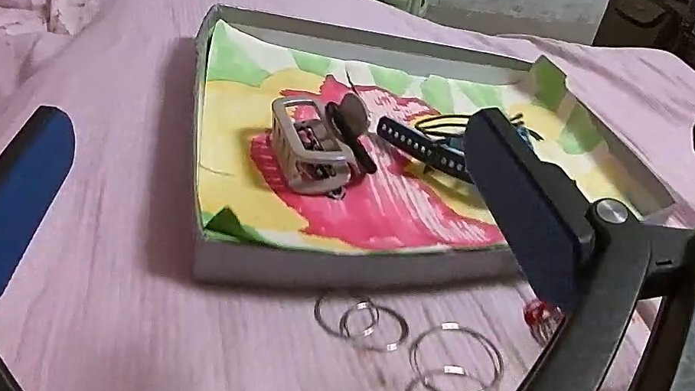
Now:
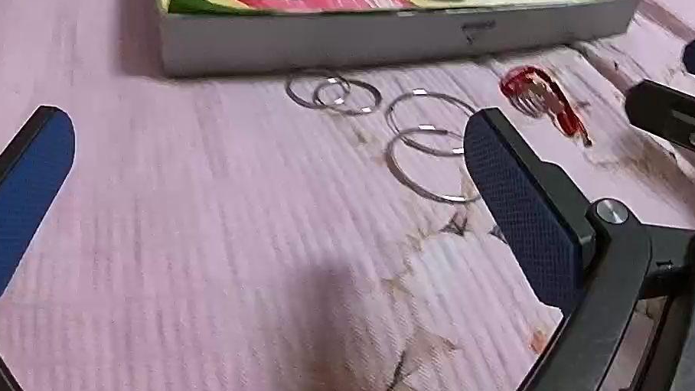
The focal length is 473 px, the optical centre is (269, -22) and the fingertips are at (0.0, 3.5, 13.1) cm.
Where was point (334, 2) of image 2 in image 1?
[375, 208]
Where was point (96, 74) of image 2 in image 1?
[119, 263]
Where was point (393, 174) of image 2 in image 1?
out of view
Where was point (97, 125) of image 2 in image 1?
[116, 330]
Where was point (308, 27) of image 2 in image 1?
[347, 262]
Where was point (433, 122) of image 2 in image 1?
[456, 362]
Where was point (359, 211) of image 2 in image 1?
out of view
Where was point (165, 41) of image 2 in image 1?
[200, 258]
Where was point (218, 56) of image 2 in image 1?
[250, 274]
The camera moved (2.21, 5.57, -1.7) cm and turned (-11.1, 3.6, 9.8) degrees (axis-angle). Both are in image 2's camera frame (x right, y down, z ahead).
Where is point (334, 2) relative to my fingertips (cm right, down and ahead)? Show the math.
Match in image 1: (375, 208)
Lens distortion: too large to triangulate
Estimated depth ≈ 28.0 cm
Right of the camera = (x - centre x) · depth / focal length = (334 - 269) · 28.0 / 473 = 3.8 cm
Down from the camera = (y - centre y) · depth / focal length = (2 - (-22)) · 28.0 / 473 = 1.4 cm
Offset = (right, down, depth) - fingertips = (3.8, 1.4, 28.0) - (0.0, 3.5, 13.1) = (3.8, -2.1, 14.9) cm
Between the fingers? no
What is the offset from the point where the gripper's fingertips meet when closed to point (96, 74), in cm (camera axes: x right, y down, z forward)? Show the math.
Match in image 1: (119, 263)
Lens distortion: too large to triangulate
Estimated depth ≈ 20.3 cm
Right of the camera ≈ -7.9 cm
Down from the camera ≈ 4.4 cm
Offset = (right, down, depth) - fingertips = (-7.9, 4.4, 20.3) - (0.0, 3.5, 13.1) = (-7.9, 0.9, 7.2) cm
Between the fingers? no
